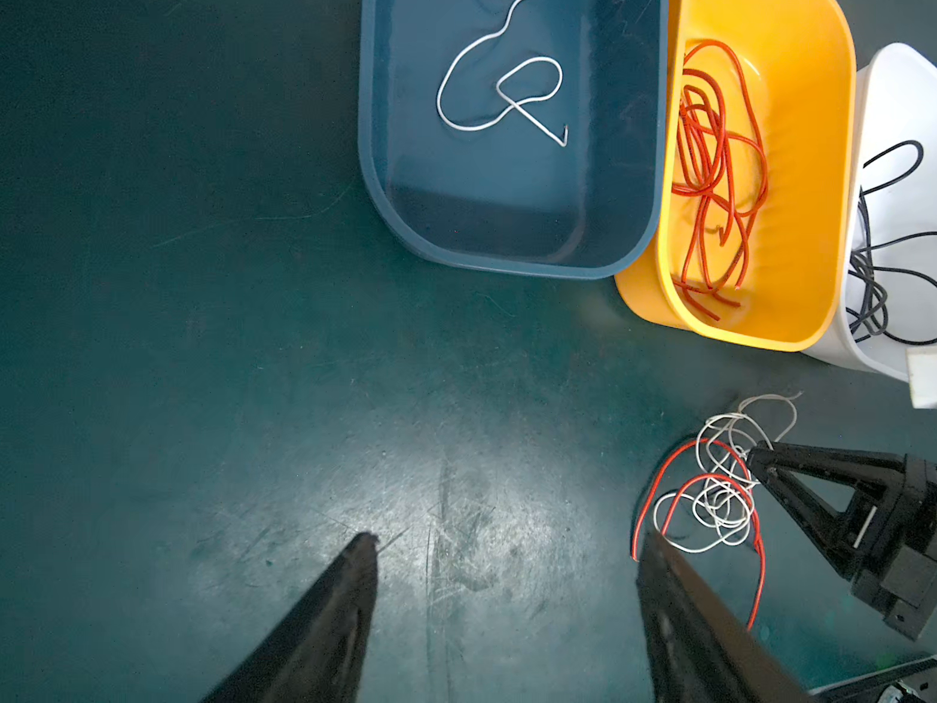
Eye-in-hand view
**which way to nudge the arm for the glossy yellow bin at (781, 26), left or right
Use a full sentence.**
Relative to the gripper, the glossy yellow bin at (781, 26) is on the right.

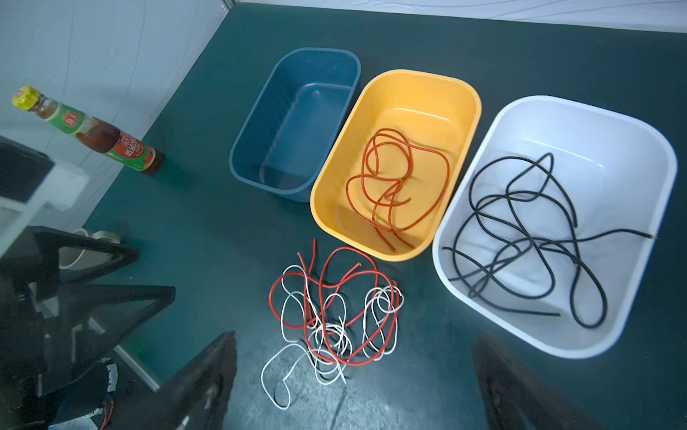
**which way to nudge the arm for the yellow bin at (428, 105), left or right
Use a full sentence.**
Relative to the gripper, the yellow bin at (428, 105) is on the right.

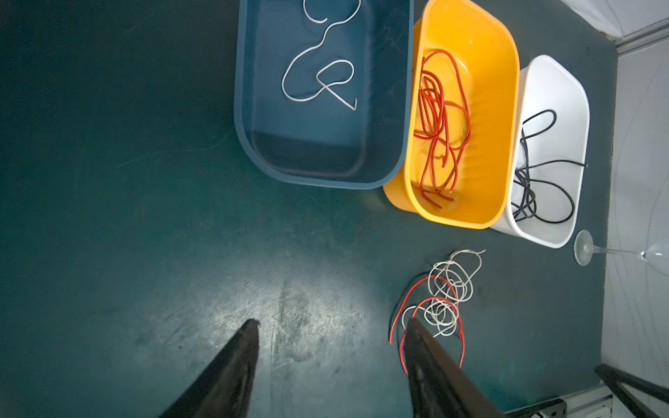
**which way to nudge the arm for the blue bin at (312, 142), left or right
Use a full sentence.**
Relative to the gripper, the blue bin at (312, 142) is on the left.

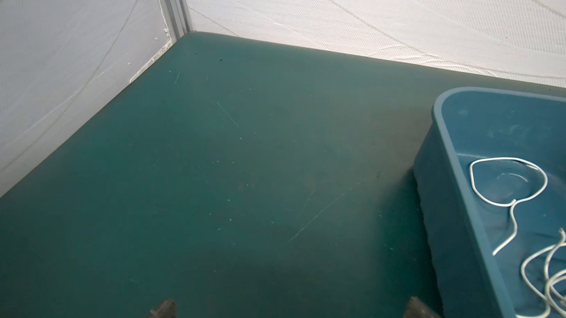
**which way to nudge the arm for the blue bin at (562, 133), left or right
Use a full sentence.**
Relative to the gripper, the blue bin at (562, 133) is on the right.

